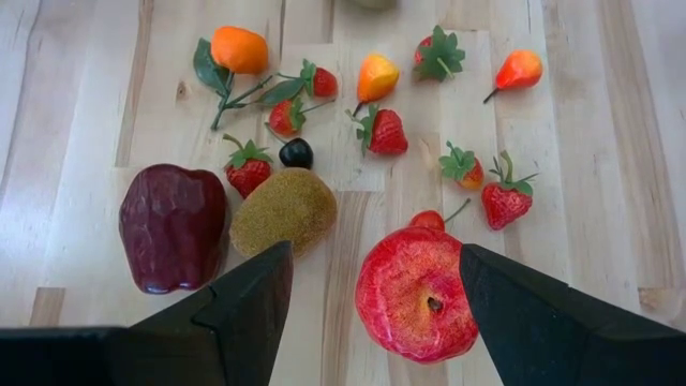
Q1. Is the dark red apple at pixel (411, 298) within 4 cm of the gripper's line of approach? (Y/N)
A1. N.

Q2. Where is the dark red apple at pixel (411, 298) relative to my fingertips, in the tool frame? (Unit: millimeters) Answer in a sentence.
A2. In gripper coordinates, the offset from the fingertips to the dark red apple at pixel (411, 298) is 24 mm right, 58 mm down and 58 mm forward.

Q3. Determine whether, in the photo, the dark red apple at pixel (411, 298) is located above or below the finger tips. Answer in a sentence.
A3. The dark red apple at pixel (411, 298) appears below the finger tips in the photo.

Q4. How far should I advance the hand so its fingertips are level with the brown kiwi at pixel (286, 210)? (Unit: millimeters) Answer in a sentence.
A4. In the pointing direction, the distance still to close between the jaws and the brown kiwi at pixel (286, 210) is 100 mm.

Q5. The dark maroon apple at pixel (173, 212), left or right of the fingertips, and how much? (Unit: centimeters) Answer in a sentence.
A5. To line the gripper up with the dark maroon apple at pixel (173, 212), it needs to move 11.5 cm left.

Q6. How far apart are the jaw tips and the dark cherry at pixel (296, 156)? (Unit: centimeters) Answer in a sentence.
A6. From the fingertips, the distance to the dark cherry at pixel (296, 156) comes to 15.9 cm.

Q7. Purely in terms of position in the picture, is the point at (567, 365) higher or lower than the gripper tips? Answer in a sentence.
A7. The point at (567, 365) is lower in the picture.

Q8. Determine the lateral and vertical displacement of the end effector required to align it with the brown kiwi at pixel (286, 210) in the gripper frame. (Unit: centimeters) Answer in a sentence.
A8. Aligning the claw with the brown kiwi at pixel (286, 210) in the gripper frame takes 4.7 cm left and 2.5 cm down.

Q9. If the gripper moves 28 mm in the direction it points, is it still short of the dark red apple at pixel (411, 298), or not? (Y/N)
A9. Y.

